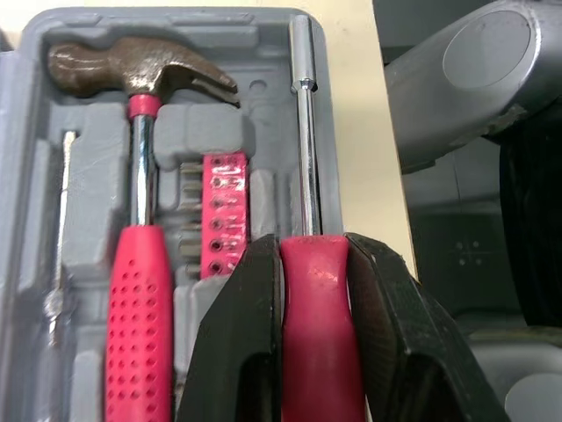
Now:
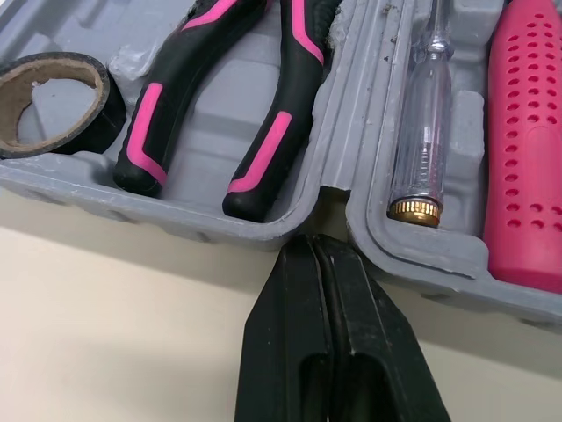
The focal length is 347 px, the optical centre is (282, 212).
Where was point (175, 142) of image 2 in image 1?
out of view
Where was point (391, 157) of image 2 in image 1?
out of view
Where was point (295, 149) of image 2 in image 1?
out of view
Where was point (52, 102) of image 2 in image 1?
out of view
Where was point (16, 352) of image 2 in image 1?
out of view
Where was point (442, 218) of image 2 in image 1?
out of view
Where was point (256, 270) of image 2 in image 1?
out of view
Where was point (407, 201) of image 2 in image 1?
out of view
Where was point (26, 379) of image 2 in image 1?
out of view
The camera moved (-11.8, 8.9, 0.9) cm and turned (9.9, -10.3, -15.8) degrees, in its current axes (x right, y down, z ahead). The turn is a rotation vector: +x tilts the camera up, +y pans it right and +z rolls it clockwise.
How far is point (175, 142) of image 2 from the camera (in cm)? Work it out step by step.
Match in image 1: out of view, so can't triangulate
Depth ≈ 10.5 cm
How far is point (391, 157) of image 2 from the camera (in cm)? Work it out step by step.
Match in image 1: out of view, so can't triangulate
Depth ≈ 9.0 cm
